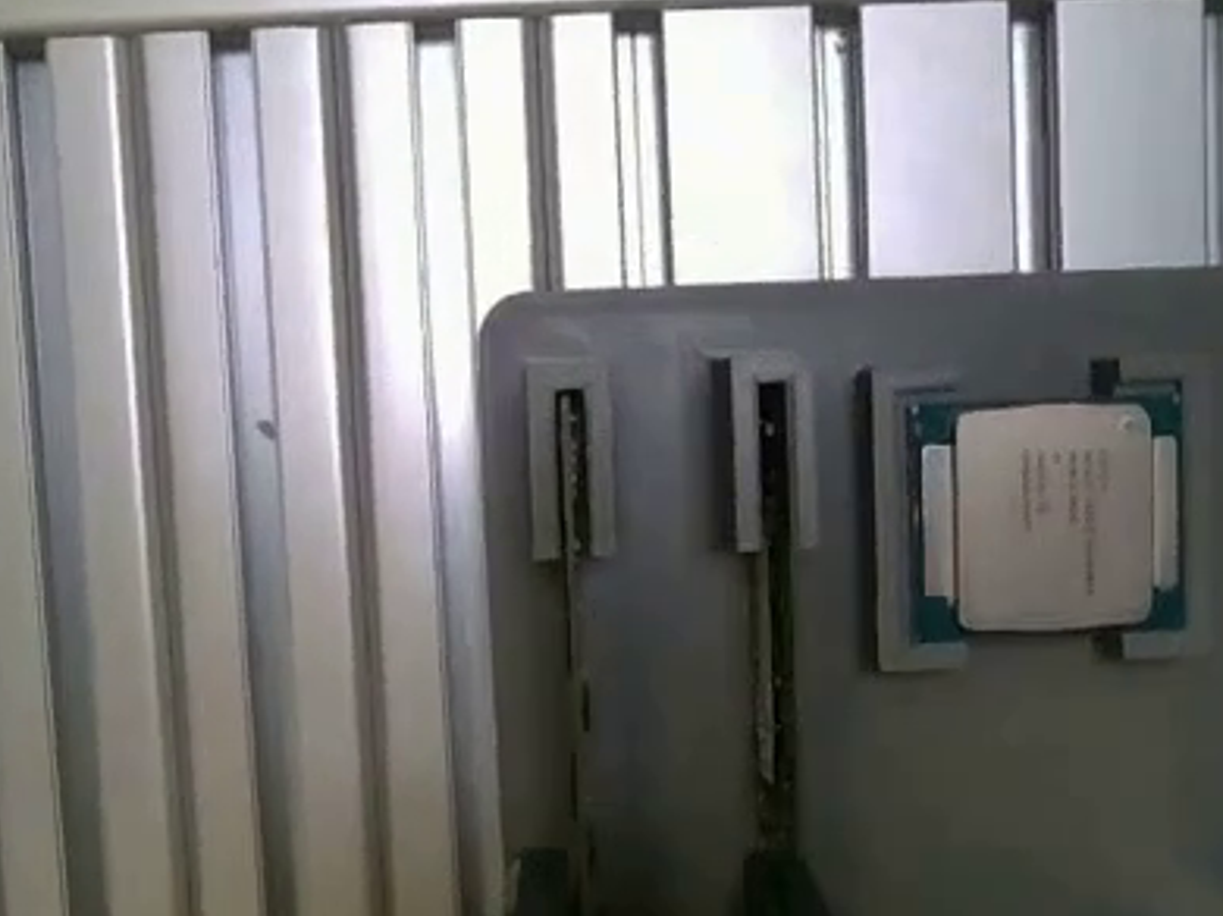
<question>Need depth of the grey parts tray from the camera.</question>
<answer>roughly 24.8 cm</answer>
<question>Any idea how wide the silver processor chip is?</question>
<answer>roughly 3.7 cm</answer>
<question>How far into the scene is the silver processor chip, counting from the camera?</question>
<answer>roughly 23.1 cm</answer>
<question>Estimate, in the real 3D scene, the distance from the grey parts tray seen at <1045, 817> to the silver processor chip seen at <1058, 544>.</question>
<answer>roughly 5.8 cm</answer>
